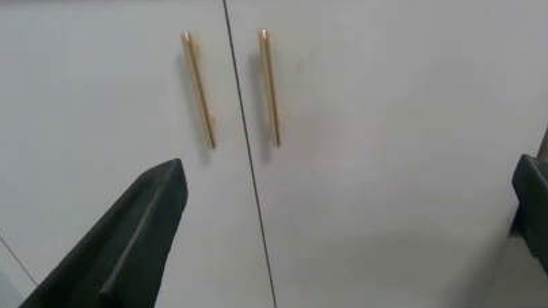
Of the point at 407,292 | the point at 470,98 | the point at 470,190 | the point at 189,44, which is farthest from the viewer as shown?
the point at 407,292

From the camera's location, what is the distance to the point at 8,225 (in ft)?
2.237

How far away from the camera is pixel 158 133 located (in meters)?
0.582

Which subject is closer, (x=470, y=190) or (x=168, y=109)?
(x=168, y=109)

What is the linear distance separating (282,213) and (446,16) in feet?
1.158

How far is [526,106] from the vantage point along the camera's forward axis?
55.3 centimetres

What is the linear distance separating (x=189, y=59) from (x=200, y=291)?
465mm

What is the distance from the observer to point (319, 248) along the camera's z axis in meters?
0.724

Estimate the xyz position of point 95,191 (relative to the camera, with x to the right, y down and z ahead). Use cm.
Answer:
(-24.6, 5.4, 64.2)

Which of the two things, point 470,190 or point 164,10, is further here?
point 470,190

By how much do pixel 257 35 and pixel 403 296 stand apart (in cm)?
57.1

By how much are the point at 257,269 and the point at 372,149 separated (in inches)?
12.03

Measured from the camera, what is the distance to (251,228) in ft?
2.272

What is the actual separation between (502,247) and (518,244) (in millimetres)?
27

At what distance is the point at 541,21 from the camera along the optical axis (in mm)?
483

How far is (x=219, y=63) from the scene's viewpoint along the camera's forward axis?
20.53 inches

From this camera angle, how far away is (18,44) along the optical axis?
1.681ft

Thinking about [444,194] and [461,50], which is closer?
[461,50]

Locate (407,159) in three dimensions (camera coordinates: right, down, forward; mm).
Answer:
(187, 8, 607)

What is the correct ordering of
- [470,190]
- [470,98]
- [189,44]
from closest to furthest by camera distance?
[189,44]
[470,98]
[470,190]

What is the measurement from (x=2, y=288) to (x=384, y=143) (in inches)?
25.64

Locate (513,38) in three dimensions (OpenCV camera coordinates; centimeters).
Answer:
(27.5, -13.3, 49.6)

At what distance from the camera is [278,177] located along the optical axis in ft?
2.057
